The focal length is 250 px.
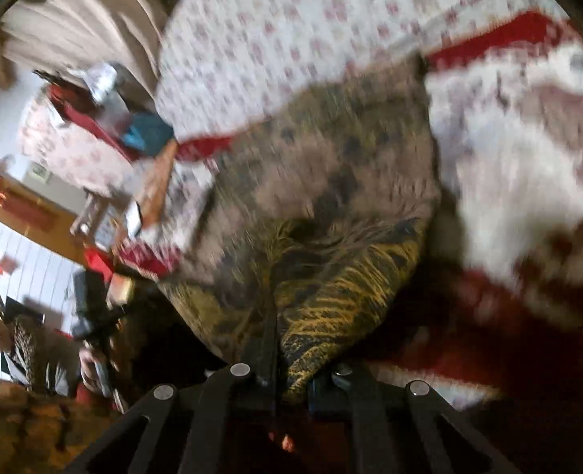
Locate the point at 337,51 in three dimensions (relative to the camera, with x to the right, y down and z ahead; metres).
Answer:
(0.103, -0.411, 0.429)

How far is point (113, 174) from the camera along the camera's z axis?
1.405m

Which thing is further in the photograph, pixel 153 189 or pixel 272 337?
pixel 153 189

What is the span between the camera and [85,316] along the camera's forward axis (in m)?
0.276

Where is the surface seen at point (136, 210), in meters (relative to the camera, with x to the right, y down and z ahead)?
(-0.547, -0.103, 0.752)

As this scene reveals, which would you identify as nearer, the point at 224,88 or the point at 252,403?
the point at 252,403

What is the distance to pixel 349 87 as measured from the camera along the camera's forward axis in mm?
335

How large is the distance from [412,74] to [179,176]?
728 mm

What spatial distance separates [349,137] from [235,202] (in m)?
0.223

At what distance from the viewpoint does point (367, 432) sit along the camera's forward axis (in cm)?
4.7

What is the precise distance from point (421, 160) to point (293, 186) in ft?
0.545

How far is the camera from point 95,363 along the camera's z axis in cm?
26.1

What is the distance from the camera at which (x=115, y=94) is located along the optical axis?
0.899 m

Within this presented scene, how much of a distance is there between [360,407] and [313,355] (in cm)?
2.8

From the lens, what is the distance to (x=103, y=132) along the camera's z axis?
2.986 ft

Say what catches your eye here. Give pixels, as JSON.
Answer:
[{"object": "garment", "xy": [322, 197]}]

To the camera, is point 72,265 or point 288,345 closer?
point 288,345

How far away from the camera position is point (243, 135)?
0.534m
